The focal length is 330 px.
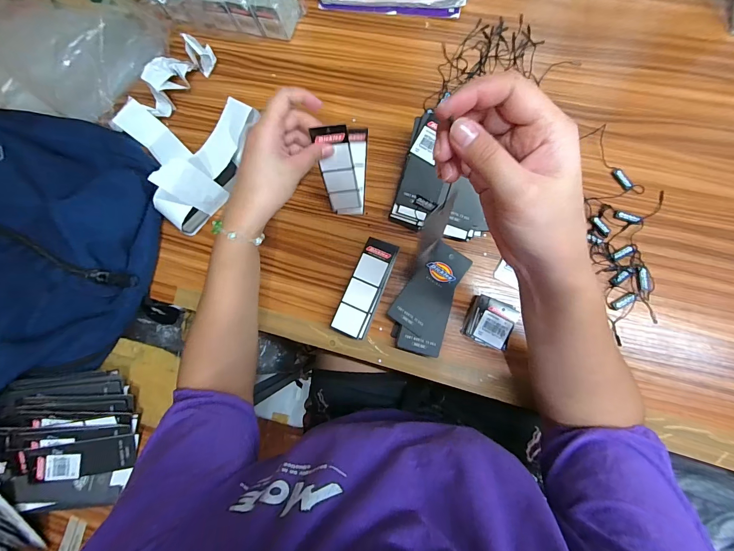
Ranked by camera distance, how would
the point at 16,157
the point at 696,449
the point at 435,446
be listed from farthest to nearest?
1. the point at 16,157
2. the point at 696,449
3. the point at 435,446

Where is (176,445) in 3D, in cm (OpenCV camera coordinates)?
(-15.8, 14.1, 27.5)

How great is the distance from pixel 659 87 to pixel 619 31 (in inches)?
3.49

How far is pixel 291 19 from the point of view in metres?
0.46

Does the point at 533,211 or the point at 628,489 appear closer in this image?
the point at 533,211

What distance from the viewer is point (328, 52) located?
47.7 cm

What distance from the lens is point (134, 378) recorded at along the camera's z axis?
43.8 cm

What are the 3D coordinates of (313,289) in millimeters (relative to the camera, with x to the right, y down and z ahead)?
(-70, 19, 438)

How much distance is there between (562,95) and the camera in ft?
1.39

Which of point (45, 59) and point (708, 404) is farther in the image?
point (45, 59)

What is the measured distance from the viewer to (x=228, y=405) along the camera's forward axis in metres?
0.32

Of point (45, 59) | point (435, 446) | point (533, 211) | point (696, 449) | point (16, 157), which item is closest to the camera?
point (533, 211)

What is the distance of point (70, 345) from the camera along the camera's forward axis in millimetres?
404

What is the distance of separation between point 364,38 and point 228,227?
359 mm

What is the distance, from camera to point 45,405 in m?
0.39

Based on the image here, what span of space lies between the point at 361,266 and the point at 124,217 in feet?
1.00

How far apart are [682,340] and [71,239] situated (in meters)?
0.71

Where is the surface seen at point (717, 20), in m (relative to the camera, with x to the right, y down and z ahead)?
(0.430, -0.313, 0.407)

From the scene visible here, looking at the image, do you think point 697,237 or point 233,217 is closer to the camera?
point 233,217

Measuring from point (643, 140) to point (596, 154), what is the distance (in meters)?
0.06

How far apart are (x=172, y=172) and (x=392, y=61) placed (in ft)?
1.07

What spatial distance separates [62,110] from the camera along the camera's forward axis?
48.7 cm

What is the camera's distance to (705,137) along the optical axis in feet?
1.32
